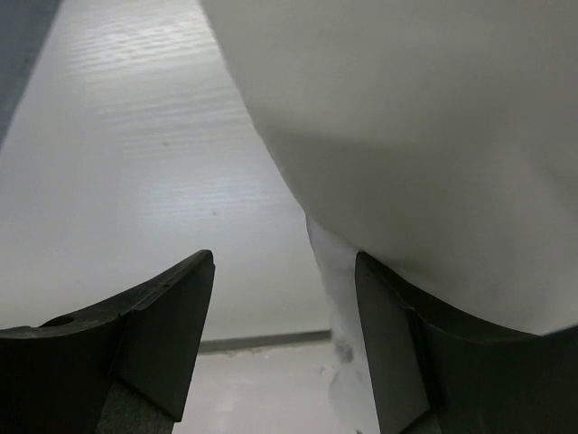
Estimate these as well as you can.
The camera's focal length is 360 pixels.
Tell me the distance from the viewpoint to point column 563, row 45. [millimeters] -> Depth: 190 mm.
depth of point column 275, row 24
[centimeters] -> The camera is 21.1 cm from point column 275, row 24.
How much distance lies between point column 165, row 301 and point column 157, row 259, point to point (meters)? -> Around 0.214 m.
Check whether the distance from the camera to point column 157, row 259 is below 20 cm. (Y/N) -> N
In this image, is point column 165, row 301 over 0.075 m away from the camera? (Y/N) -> Y
